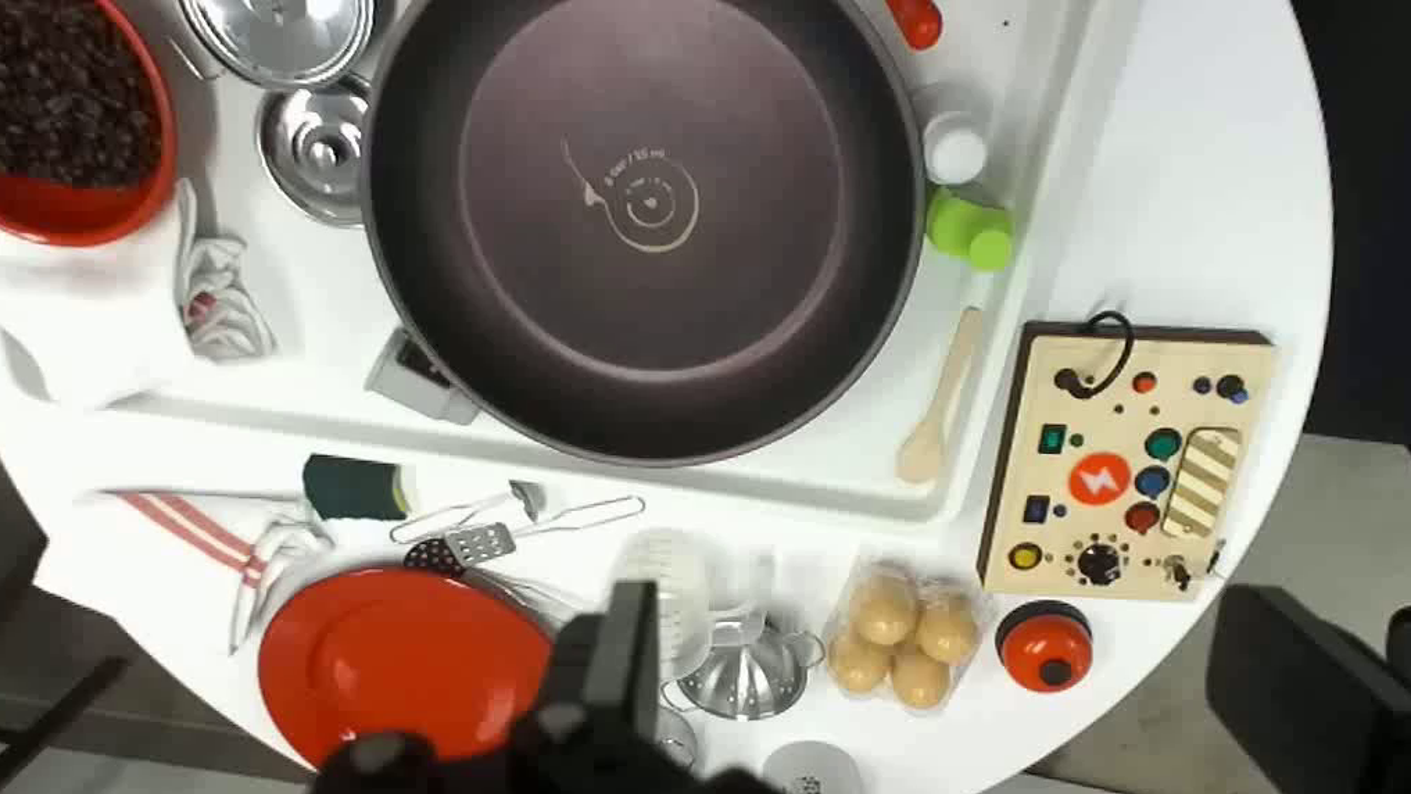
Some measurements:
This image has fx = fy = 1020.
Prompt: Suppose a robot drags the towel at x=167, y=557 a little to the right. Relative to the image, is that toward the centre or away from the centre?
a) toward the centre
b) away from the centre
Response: a

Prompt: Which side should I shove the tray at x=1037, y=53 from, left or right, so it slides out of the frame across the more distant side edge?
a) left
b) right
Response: b

